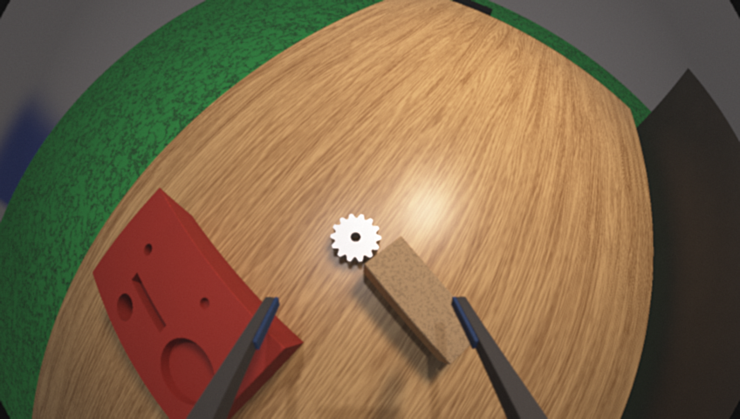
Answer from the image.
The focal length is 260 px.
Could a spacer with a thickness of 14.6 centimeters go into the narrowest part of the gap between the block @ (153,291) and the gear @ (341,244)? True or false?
false
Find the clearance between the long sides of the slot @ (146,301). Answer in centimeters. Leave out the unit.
1.0
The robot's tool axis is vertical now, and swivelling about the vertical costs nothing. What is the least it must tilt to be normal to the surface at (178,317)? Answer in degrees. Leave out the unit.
0
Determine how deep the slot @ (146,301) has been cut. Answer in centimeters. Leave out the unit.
1.1
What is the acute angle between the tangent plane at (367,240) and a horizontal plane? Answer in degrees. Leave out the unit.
0
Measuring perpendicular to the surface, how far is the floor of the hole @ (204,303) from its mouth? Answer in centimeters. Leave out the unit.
0.6
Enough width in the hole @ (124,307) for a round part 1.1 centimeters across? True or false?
true
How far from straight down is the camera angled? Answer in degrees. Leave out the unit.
26
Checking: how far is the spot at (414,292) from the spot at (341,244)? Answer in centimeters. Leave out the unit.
7.6
